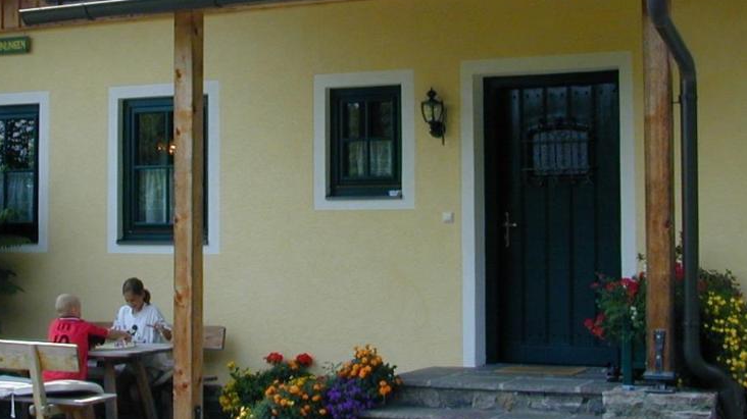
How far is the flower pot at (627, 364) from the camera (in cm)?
935.2
